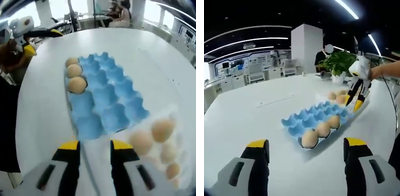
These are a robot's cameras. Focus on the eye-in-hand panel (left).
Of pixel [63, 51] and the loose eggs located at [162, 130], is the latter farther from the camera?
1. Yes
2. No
2
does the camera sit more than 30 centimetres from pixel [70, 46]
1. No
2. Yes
2
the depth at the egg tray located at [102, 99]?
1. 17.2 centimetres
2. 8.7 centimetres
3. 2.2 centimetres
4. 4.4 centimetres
1
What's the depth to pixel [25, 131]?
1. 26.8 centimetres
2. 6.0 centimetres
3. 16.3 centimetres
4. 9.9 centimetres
3
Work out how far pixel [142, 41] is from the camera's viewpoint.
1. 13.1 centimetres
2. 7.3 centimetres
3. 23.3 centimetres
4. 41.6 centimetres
4
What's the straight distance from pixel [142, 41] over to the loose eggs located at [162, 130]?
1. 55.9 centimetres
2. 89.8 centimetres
1
